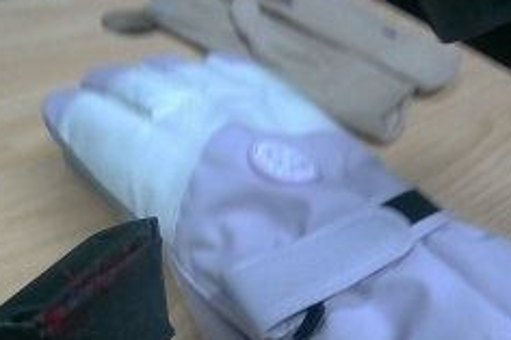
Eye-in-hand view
Q1. A person faces the camera. To push the lilac glove toward the round white printed badge, which way should they slide it, their right or left?
A1. right

Q2. In standard image coordinates, where y grows downward, which of the lilac glove or the round white printed badge has the smaller y value?
A2. the round white printed badge

Q3. To line the round white printed badge up vertically with the lilac glove in the picture, must the round white printed badge slide to the left?
A3. no

